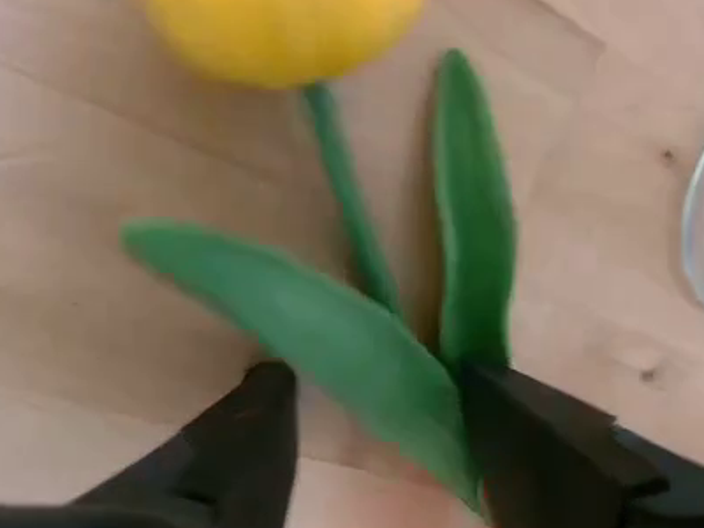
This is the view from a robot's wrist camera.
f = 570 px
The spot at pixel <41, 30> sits 0.07 m from the camera.
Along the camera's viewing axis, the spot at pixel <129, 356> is 0.09 m out.
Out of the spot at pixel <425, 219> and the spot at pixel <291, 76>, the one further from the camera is the spot at pixel <425, 219>.
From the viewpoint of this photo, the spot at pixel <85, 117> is 0.07 m away.
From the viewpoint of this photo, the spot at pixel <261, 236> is 0.08 m away.
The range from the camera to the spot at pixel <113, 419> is 0.09 m.
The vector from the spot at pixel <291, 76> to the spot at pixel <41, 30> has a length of 0.03 m.
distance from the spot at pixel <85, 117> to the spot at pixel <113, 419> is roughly 0.05 m
